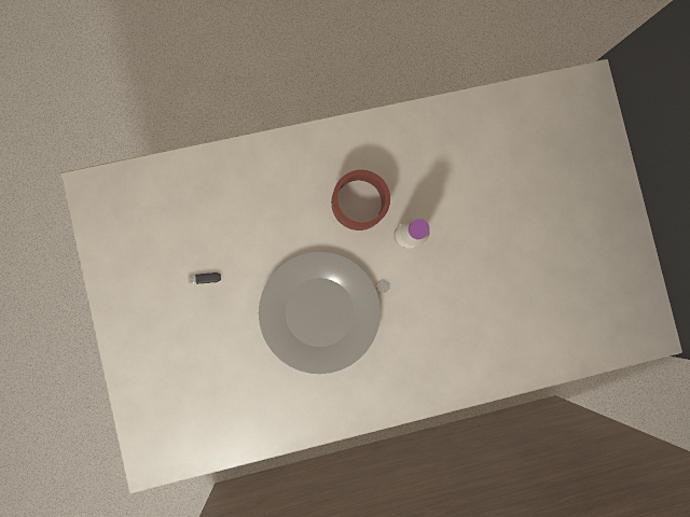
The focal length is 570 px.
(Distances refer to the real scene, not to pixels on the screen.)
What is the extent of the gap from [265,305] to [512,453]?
27.10 inches

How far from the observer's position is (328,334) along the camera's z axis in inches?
36.87

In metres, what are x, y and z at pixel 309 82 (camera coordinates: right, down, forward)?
(-0.099, -0.500, 1.625)

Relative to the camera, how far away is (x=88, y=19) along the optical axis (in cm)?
159.1

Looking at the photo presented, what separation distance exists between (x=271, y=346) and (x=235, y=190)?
0.262 metres

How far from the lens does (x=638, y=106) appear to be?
94.7 centimetres

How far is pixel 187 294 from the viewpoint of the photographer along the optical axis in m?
0.928

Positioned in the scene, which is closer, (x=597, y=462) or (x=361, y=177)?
(x=361, y=177)

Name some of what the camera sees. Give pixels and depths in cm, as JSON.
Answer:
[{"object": "plate", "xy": [319, 312], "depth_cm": 93.7}, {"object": "plug", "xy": [205, 278], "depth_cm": 92.3}, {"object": "bottle", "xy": [412, 233], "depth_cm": 85.1}]

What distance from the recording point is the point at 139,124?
5.200ft

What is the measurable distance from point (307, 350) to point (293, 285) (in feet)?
0.352

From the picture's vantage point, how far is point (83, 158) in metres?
1.569

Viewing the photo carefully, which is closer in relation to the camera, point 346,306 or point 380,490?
point 346,306

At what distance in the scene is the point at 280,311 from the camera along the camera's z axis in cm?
93.0

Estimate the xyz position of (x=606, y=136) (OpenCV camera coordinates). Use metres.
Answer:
(0.453, -0.212, 0.993)

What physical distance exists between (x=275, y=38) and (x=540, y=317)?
1.111 meters

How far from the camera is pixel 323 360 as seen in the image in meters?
0.927

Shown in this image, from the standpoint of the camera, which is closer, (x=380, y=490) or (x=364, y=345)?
(x=364, y=345)
